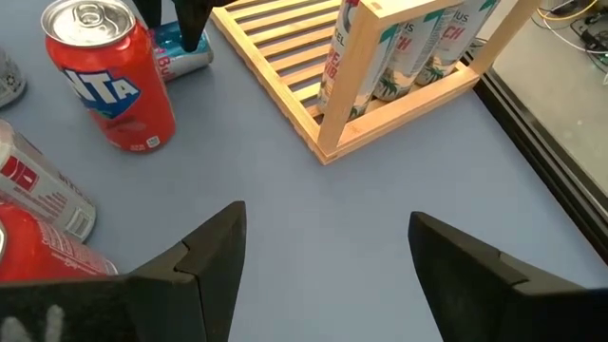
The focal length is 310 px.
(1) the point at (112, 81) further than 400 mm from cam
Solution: No.
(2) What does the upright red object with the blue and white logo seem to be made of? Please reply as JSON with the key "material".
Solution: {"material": "metal"}
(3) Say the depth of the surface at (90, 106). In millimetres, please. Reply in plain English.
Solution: Roughly 237 mm from the viewpoint.
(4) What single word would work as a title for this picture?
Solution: Cans
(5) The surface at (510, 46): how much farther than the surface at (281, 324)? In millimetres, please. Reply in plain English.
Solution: Around 1884 mm, I think.
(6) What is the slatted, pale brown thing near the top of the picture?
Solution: A wooden rack
